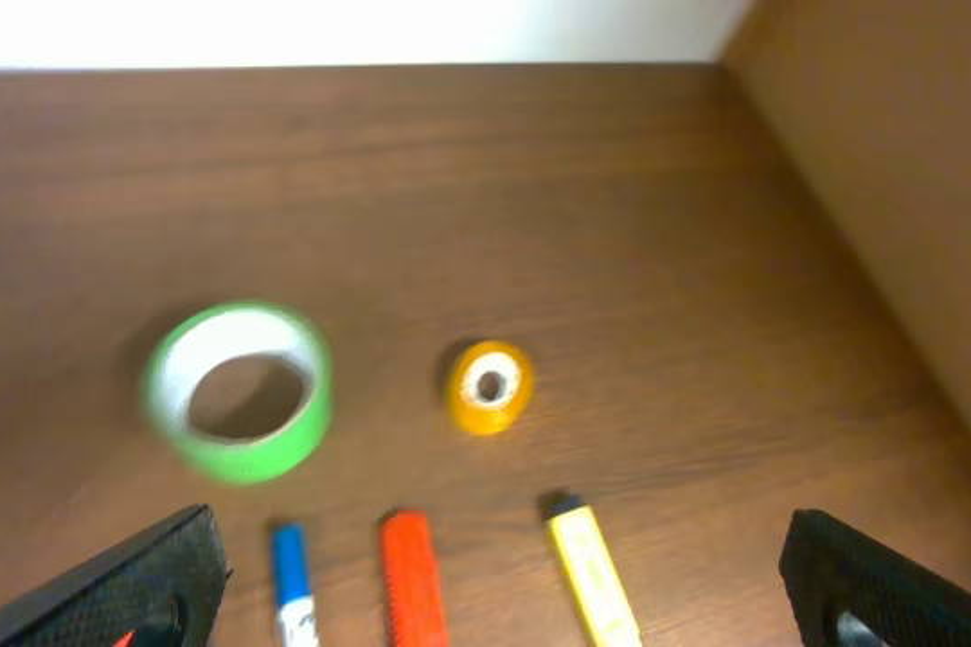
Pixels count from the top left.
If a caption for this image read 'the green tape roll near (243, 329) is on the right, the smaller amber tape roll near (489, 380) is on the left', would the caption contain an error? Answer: Yes.
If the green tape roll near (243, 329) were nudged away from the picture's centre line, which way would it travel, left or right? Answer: Left.
